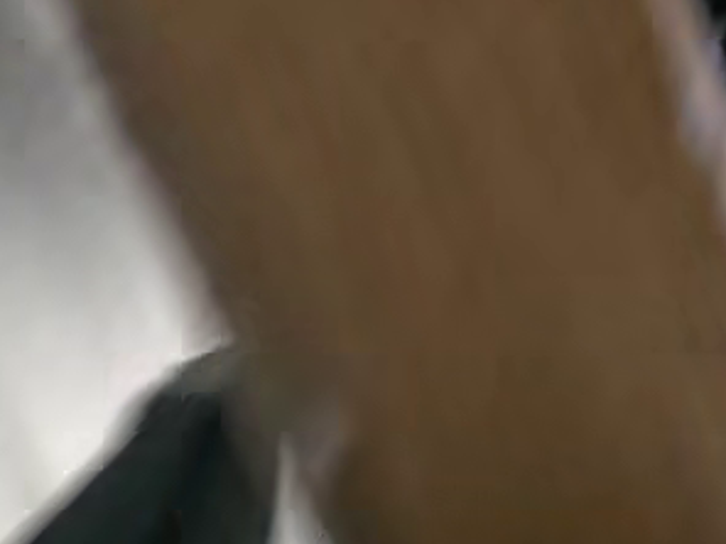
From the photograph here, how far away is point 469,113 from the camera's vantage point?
0.061 metres

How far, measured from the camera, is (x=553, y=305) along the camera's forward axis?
0.196 ft

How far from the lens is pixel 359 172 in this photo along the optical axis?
0.063m

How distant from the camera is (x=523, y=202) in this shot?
0.060m

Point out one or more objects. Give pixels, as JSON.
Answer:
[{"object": "wood rail", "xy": [450, 290]}]

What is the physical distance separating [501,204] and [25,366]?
15.0 centimetres

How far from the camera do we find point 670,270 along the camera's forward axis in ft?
0.190

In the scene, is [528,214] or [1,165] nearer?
[528,214]

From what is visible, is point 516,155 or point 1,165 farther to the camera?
point 1,165

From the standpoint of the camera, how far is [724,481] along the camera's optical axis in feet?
0.195

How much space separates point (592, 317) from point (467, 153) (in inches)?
0.51

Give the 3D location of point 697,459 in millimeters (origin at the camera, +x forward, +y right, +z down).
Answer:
(59, 21, 12)

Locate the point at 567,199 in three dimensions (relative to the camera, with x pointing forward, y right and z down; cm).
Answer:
(5.9, 1.3, -0.4)

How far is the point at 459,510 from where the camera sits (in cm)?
6.5

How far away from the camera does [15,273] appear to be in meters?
0.195
